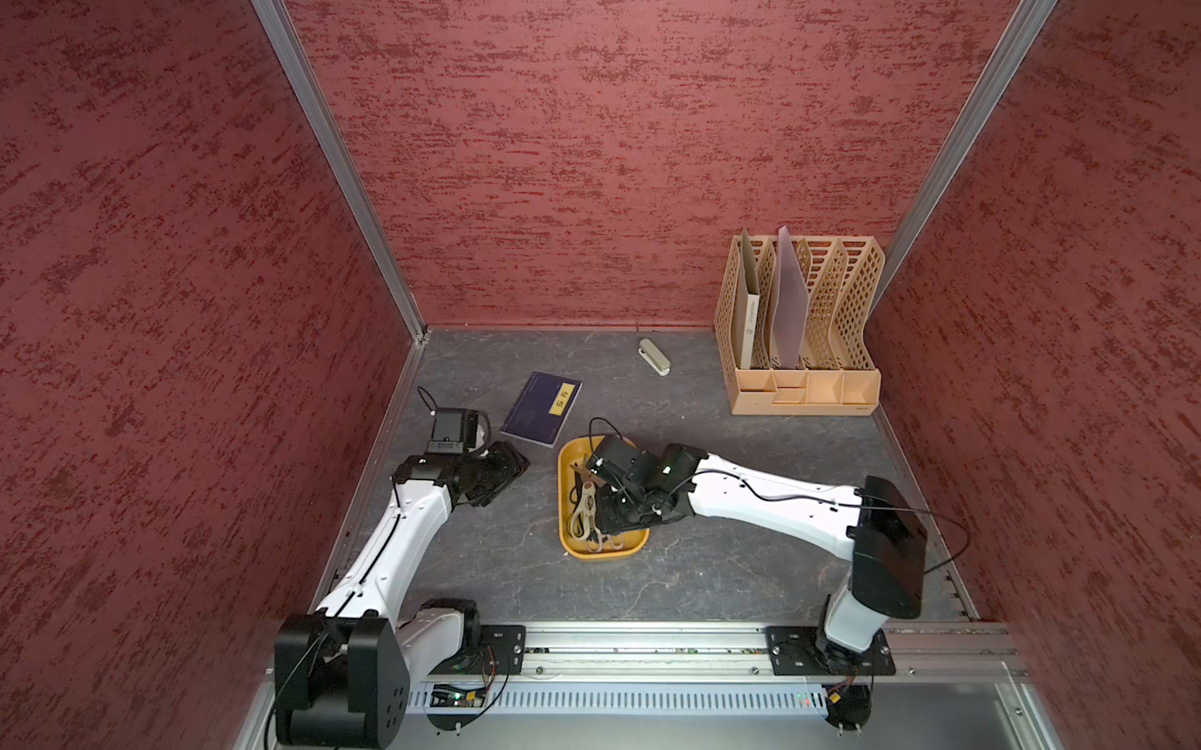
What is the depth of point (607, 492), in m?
0.643
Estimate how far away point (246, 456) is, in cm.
69.2
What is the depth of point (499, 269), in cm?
112.2
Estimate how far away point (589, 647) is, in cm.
76.7
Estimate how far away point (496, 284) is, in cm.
116.1
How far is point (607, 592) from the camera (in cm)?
81.8
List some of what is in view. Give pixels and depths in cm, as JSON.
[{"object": "dark blue book", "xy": [538, 415], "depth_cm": 104.6}, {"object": "beige stapler", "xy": [648, 350], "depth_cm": 114.8}, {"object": "grey folder in organizer", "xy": [790, 314], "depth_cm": 107.6}, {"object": "beige plastic file organizer", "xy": [790, 316], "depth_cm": 107.4}, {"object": "white book in organizer", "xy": [749, 294], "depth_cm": 88.0}]
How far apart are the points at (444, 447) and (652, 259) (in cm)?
67.9
